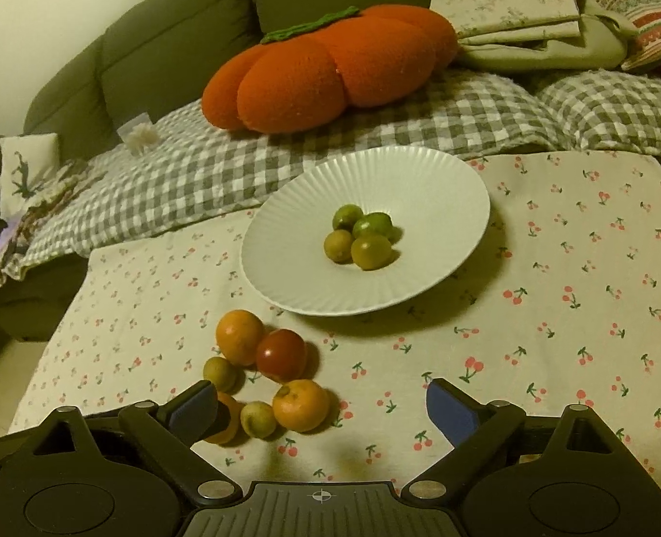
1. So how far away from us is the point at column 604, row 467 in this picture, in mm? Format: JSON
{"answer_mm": 49}
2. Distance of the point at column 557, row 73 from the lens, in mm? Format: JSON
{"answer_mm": 399}
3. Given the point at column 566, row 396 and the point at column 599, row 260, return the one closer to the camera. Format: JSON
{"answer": "point at column 566, row 396"}
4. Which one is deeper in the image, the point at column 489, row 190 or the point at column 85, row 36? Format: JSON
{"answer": "point at column 85, row 36"}
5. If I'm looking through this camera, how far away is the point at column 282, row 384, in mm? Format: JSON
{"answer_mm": 243}
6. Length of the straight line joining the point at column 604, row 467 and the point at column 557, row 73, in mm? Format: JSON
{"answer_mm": 560}
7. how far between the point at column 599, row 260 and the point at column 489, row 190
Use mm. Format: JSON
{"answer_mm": 125}
